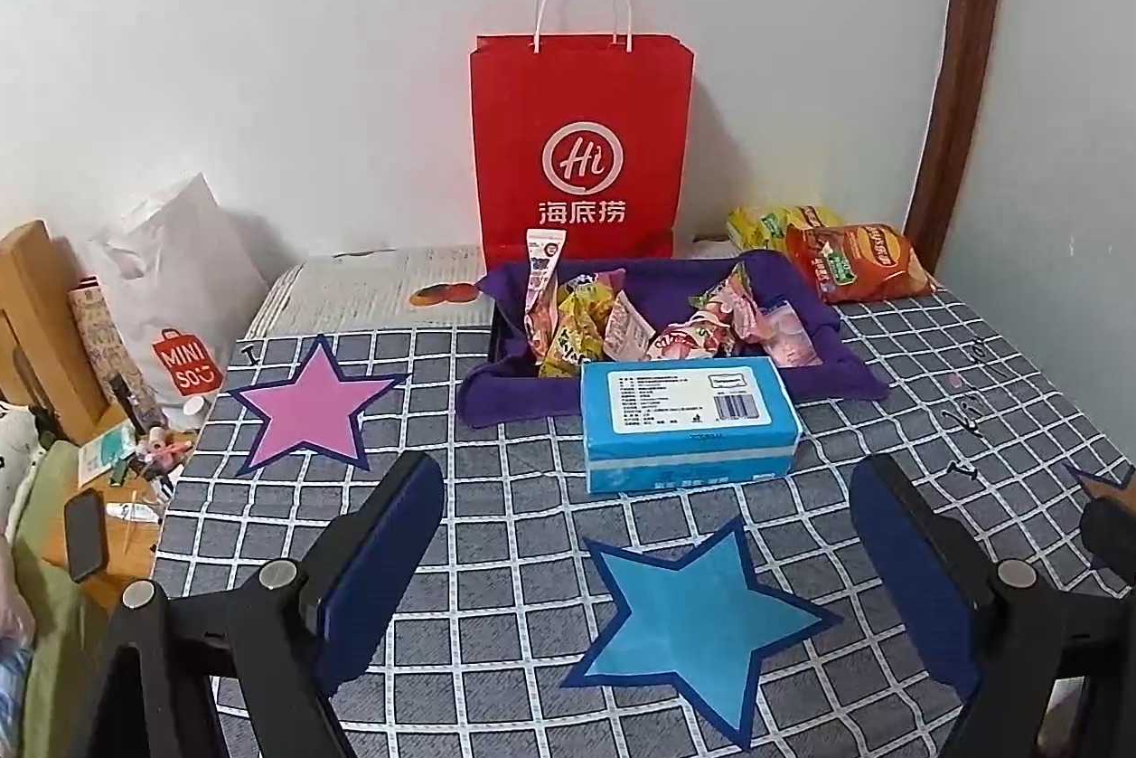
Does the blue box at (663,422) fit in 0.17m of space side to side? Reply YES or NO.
YES.
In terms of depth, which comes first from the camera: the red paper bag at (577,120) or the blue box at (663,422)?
The blue box.
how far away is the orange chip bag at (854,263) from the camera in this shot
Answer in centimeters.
Around 63.7cm.
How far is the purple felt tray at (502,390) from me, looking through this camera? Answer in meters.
Around 0.439m.
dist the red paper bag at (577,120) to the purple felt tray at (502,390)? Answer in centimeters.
Around 28.2cm.
